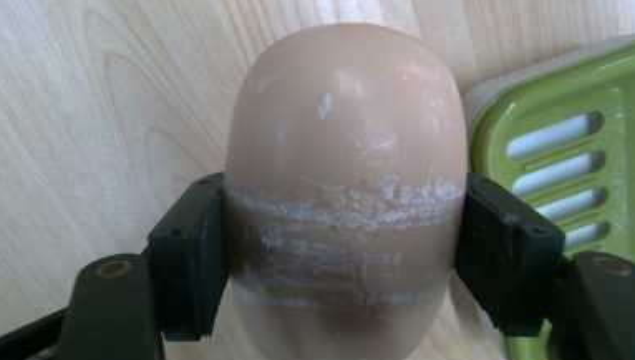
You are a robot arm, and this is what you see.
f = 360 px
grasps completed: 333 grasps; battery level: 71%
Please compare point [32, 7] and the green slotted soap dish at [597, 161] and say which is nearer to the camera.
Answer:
Point [32, 7].
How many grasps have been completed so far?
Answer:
So far, 333 grasps have been completed.
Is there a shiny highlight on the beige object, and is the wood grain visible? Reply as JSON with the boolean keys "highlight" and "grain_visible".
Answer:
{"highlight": true, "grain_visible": true}
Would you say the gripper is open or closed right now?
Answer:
Closed around the beige bar
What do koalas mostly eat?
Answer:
Koalas mostly eat eucalyptus leaves.
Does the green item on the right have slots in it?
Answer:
Yes, the green item has several slots in it.
